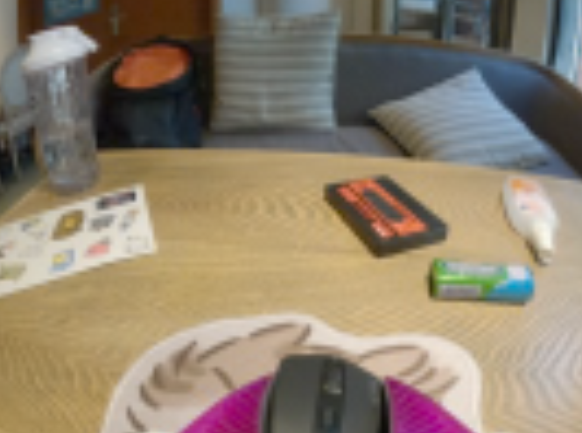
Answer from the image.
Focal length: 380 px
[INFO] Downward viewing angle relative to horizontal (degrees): 31
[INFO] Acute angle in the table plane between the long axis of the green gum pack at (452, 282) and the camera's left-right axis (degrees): 12
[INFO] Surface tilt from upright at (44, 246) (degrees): 90
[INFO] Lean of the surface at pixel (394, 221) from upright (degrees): 89
